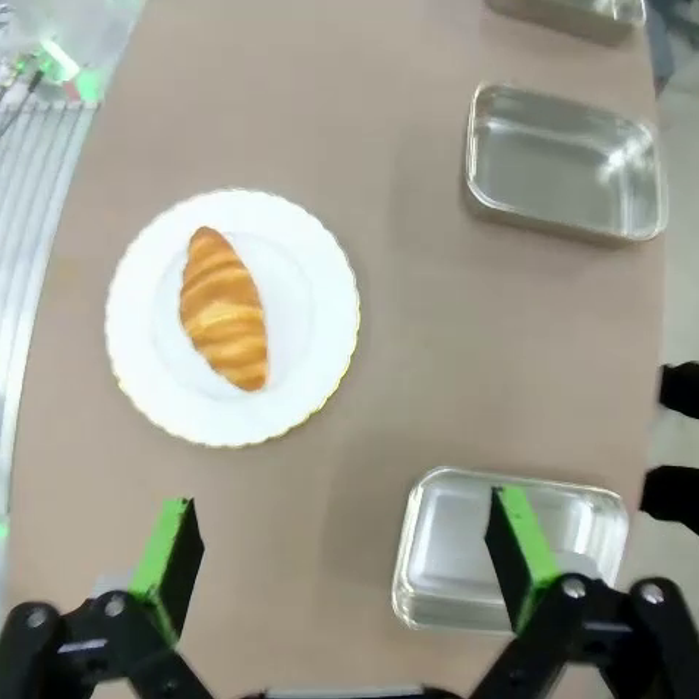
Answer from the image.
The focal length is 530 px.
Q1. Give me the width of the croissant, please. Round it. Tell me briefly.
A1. Looks like 7 cm.

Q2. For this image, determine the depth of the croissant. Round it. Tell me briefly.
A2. 41 cm from the camera.

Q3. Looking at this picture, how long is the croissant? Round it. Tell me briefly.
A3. around 13 cm

